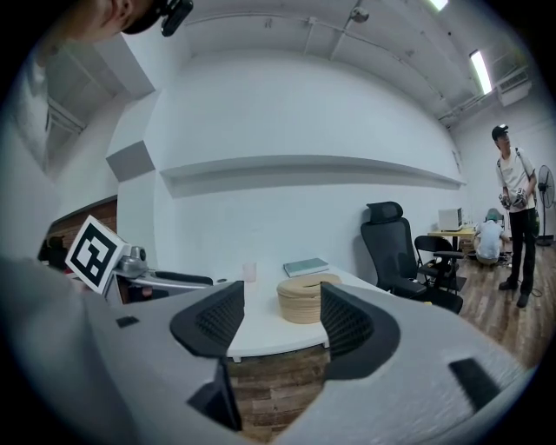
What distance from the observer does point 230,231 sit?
0.849 m

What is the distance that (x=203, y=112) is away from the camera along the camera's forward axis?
0.718 m

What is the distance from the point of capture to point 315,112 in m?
0.851

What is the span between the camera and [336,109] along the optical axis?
0.894m

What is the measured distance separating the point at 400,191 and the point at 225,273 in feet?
6.032

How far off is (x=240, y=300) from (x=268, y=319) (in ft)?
1.296

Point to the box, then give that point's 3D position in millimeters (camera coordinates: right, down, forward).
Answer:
(305, 298), at (74, 231, 340)

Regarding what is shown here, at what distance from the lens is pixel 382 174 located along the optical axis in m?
1.092

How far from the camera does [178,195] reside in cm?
81.0

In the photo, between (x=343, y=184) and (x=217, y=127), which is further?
(x=343, y=184)

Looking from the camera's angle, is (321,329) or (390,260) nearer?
(321,329)

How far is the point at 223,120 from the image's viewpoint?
2.412 feet

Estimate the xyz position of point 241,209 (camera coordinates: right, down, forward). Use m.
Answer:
(-0.262, -0.066, 0.870)

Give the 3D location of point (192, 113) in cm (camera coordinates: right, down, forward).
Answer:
(-64.5, -78.0, 70.4)

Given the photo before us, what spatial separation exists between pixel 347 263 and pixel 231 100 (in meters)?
1.558

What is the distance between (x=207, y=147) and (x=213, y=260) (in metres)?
0.745

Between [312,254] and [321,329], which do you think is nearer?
[321,329]

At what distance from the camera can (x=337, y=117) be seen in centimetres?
88.1
